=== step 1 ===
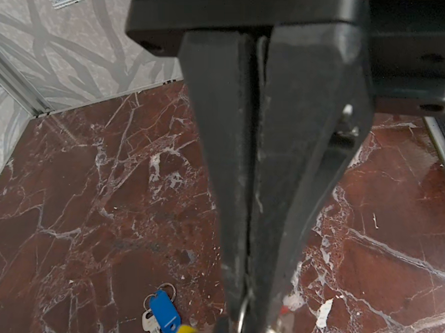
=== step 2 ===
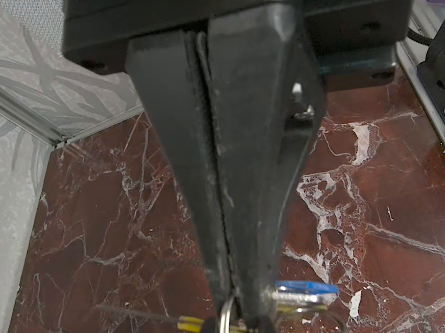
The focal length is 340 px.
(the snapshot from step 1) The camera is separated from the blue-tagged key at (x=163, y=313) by 37.8 centimeters.
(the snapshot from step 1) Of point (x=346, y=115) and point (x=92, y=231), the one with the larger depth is point (x=92, y=231).
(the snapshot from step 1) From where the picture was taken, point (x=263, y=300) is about 9.4 centimeters away.
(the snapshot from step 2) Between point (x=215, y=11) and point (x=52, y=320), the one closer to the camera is point (x=215, y=11).
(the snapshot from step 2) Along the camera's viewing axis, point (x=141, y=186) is 59.6 centimeters out.
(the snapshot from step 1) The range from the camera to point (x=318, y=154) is 8.3 centimeters.
